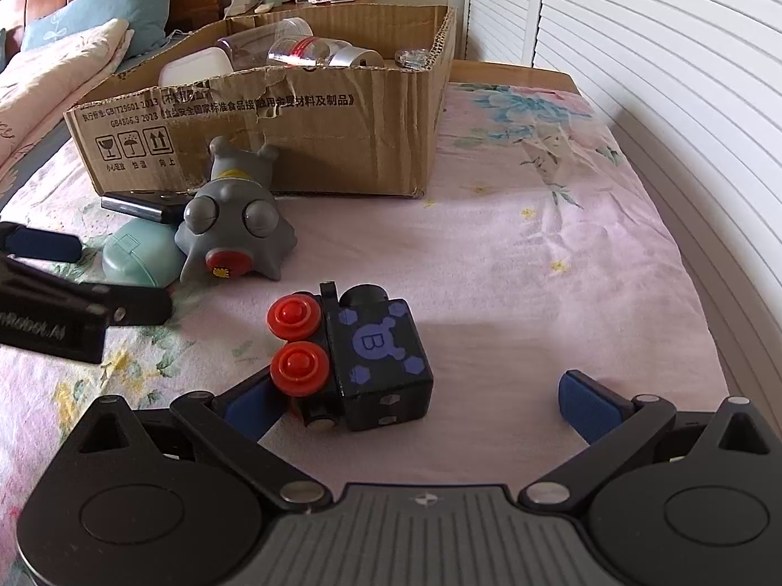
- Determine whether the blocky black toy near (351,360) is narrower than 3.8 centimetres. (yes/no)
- no
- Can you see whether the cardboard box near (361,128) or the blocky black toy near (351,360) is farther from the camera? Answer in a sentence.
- Looking at the cardboard box near (361,128) and the blocky black toy near (351,360), the one further back is the cardboard box.
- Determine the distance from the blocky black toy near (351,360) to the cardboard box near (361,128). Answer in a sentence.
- The cardboard box near (361,128) lies at a distance from the blocky black toy near (351,360) of about 121 millimetres.
